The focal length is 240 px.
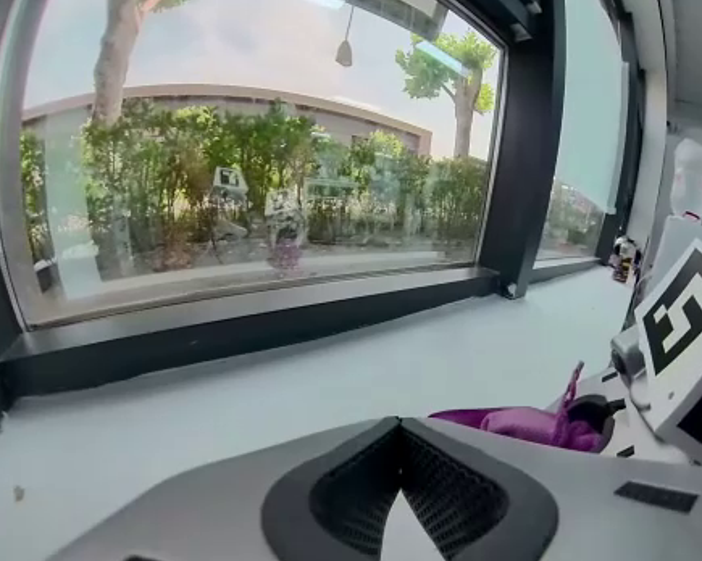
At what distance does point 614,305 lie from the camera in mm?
501

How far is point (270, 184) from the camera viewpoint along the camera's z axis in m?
0.340

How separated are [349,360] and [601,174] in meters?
1.719

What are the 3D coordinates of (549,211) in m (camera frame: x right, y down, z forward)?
(0.716, -0.273, 0.705)

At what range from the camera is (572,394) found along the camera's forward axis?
115 millimetres

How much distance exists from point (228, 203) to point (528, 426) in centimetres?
40.7

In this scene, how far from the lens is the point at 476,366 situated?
11.12 inches

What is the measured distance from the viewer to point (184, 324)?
25.4cm

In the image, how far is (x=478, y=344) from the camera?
1.089 feet

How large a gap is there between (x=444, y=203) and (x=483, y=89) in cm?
29.9

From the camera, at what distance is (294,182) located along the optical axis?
354 millimetres

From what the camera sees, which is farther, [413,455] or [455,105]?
[455,105]

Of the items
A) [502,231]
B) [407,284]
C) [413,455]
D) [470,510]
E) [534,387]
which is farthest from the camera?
[502,231]

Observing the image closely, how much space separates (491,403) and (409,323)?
185mm

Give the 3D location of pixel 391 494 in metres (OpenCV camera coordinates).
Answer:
(0.014, 0.094, 0.083)

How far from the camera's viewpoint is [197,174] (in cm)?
29.4

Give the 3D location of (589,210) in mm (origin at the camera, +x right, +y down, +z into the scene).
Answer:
(1298, -431, 945)

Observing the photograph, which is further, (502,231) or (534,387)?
(502,231)

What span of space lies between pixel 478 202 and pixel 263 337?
544 millimetres

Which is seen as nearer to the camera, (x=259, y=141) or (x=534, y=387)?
(x=534, y=387)

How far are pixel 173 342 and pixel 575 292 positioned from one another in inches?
38.65

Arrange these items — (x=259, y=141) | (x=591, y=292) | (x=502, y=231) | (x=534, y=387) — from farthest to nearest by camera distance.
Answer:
(x=591, y=292)
(x=502, y=231)
(x=259, y=141)
(x=534, y=387)

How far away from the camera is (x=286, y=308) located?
30.3cm
